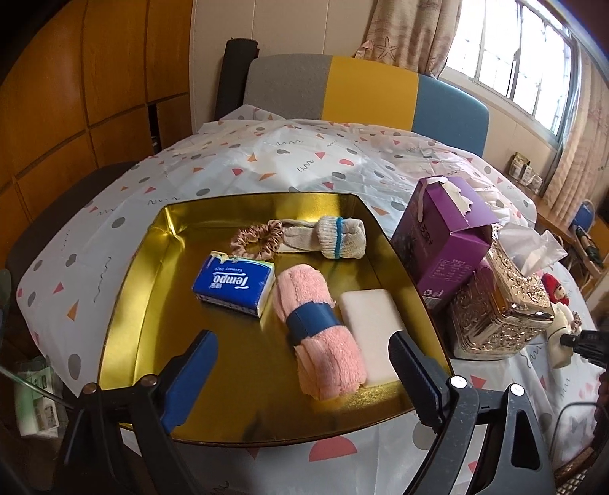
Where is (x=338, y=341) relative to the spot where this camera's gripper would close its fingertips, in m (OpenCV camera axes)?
(0.028, 0.024, 0.042)

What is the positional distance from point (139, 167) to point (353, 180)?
0.592 meters

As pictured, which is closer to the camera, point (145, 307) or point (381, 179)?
point (145, 307)

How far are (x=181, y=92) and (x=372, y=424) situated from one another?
161.5cm

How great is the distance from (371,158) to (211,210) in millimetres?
502

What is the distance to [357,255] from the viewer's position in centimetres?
27.1

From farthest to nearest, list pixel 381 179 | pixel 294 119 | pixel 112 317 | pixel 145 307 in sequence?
1. pixel 294 119
2. pixel 381 179
3. pixel 145 307
4. pixel 112 317

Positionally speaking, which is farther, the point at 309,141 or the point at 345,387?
the point at 309,141

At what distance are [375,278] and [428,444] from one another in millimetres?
197

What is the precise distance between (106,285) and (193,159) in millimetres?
383

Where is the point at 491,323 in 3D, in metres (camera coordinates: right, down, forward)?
(0.176, 0.054, 0.160)

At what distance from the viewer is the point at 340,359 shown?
0.537 ft

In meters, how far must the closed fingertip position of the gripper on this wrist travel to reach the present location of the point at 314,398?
0.081

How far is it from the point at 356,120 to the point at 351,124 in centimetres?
3.0

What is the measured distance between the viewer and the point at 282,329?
0.720ft

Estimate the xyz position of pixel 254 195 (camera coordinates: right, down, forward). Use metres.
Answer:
(-0.064, -0.094, 0.298)

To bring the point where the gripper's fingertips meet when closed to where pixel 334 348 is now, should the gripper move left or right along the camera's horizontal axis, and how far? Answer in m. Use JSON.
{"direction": "right", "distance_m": 0.024}

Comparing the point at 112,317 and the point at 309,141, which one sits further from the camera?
the point at 309,141

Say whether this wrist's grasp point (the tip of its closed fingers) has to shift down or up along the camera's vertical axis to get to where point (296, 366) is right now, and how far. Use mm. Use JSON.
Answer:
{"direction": "down", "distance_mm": 54}

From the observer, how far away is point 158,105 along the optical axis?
0.824 m

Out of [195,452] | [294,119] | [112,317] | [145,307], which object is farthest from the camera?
[294,119]

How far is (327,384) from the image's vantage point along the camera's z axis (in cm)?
15.4

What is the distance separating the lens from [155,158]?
0.556m

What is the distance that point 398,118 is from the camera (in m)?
0.764

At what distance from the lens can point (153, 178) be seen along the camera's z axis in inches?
17.66

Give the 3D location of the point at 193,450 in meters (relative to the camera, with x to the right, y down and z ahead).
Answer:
(-0.090, 0.151, 0.131)

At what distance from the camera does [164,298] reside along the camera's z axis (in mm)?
230
